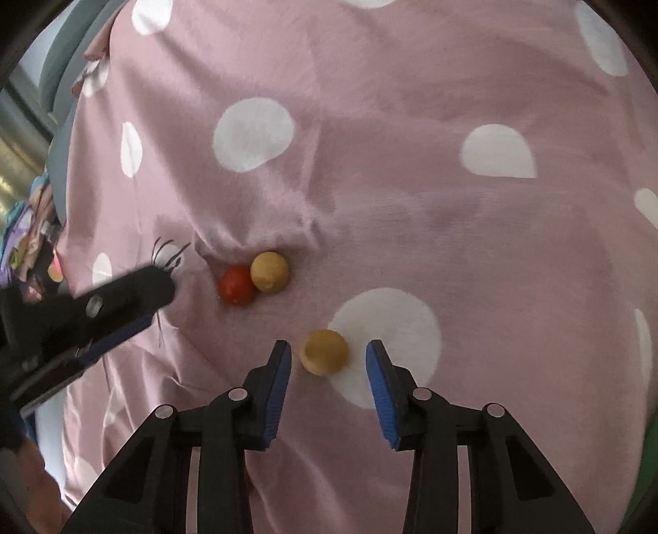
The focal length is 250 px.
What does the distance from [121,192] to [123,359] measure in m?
0.205

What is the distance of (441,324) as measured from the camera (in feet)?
0.426

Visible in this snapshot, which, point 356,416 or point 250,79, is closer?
point 356,416

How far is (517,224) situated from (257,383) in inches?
6.23

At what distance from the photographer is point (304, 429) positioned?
0.418ft

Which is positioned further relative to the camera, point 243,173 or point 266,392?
point 243,173

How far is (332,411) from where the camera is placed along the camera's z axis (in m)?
0.128

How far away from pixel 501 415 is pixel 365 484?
8.4cm

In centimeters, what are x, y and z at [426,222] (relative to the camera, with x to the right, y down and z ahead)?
(5.8, -3.4, 13.7)

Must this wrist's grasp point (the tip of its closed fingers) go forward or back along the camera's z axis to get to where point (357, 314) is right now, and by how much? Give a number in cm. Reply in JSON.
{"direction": "forward", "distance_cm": 2.1}

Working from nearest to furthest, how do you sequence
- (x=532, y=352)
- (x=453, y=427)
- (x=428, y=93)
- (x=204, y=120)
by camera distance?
(x=453, y=427)
(x=532, y=352)
(x=428, y=93)
(x=204, y=120)

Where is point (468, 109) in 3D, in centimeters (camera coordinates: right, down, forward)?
(10.5, -12.8, 13.5)

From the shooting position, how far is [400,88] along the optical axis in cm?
13.7

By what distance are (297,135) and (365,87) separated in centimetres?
6.5

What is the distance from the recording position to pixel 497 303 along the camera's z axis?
12.0 cm

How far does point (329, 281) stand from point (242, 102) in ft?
0.539

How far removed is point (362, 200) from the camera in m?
0.142

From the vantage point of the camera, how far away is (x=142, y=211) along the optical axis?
0.224m

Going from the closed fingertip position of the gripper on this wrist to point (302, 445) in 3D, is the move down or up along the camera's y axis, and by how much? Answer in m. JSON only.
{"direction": "down", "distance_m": 0.058}

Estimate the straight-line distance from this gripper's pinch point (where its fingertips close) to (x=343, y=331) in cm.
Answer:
2.2

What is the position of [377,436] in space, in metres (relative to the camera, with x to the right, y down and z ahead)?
(0.026, 0.082, 0.114)

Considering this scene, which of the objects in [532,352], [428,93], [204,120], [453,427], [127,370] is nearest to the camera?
[453,427]

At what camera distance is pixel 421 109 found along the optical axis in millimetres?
149

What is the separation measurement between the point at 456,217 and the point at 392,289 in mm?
58

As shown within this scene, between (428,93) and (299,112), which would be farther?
(299,112)

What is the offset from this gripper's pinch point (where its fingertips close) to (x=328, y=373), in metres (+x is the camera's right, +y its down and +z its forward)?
(-0.001, 0.013, 0.001)

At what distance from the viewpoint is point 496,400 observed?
100 mm
